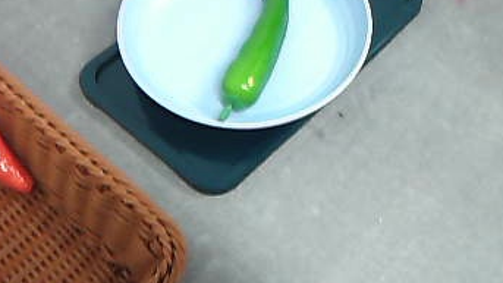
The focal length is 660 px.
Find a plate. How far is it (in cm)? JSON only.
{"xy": [191, 6], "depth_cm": 56.7}
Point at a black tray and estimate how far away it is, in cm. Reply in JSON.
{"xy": [211, 159], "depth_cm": 49.9}
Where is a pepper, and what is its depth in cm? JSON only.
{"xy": [247, 78], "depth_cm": 50.6}
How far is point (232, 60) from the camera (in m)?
0.541
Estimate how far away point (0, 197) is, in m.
0.473
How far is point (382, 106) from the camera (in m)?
0.528
